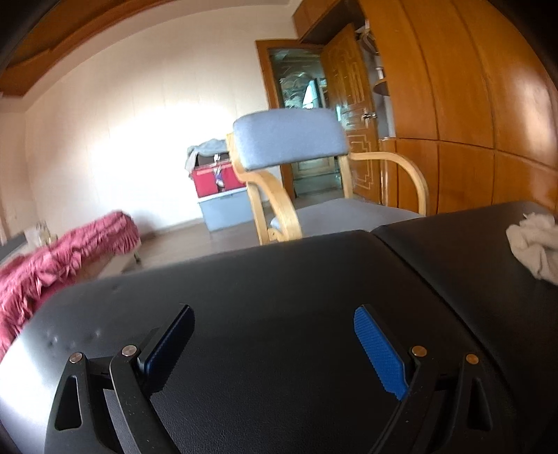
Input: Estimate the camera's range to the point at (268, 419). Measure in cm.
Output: 13
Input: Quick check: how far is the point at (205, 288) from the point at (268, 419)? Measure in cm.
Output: 22
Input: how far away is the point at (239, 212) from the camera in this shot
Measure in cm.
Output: 209
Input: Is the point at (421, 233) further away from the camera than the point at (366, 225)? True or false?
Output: False.
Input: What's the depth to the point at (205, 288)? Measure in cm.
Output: 31
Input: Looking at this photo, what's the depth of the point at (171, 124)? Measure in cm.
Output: 192
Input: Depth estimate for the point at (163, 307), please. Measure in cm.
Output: 28
